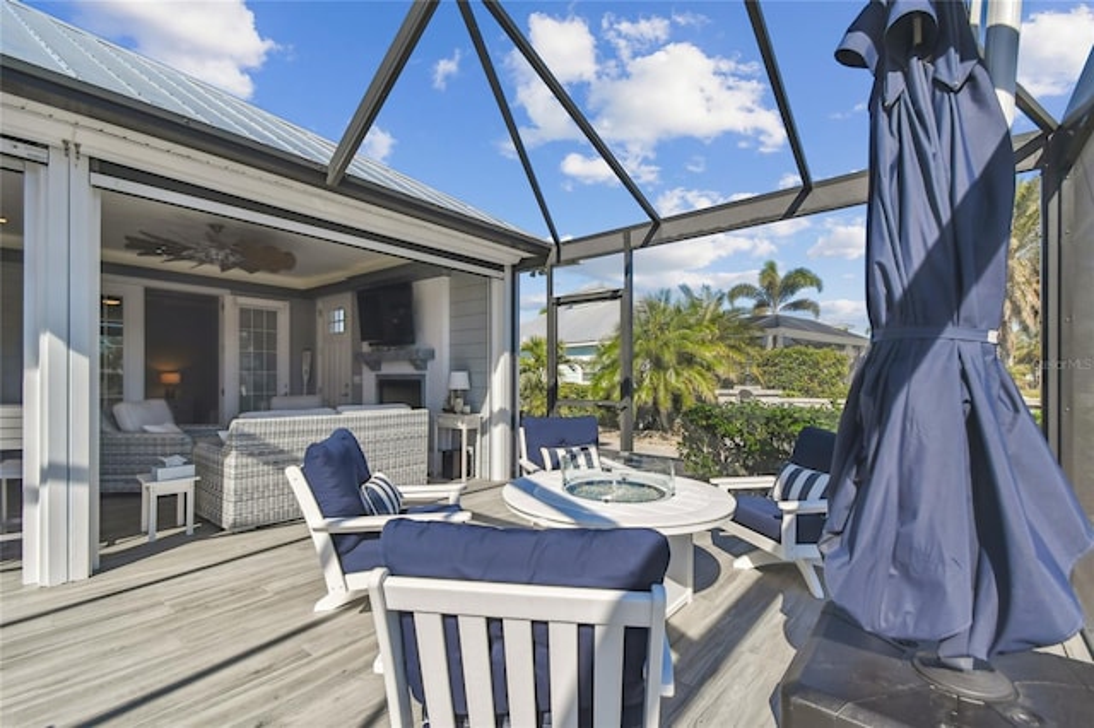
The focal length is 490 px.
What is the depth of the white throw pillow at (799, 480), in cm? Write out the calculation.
Edges: (774, 482), (827, 482)
Real size ~ 35.7 cm
Apparent size = 827 - 774 = 53 px
Distance = focal length * real size / apparent size = 490 * 35.7 / 53 = 330.1 cm
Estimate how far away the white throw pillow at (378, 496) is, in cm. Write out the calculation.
Edges: (381, 473), (381, 515)
Real size ~ 25.5 cm
Apparent size = 515 - 473 = 42 px
Distance = focal length * real size / apparent size = 490 * 25.5 / 42 = 297.5 cm
